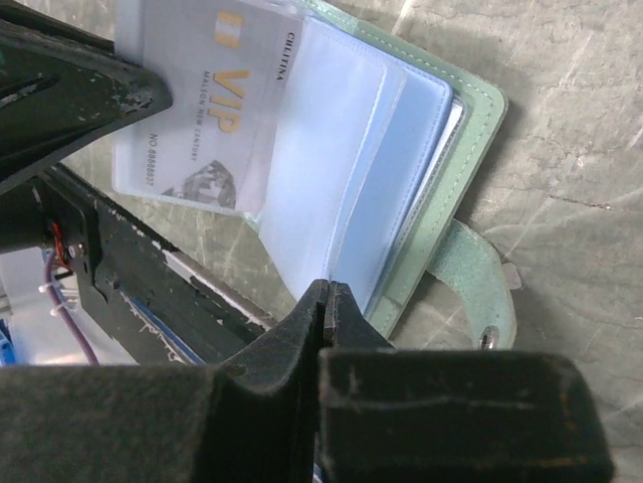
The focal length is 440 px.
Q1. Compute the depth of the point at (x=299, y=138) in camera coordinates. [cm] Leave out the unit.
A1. 16.1

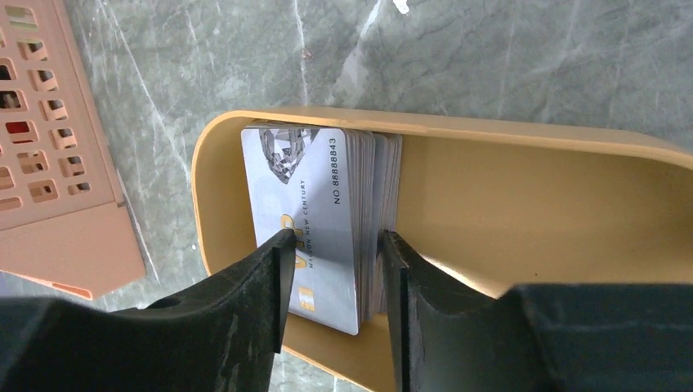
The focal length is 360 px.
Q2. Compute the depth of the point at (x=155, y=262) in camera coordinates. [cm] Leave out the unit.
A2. 28.8

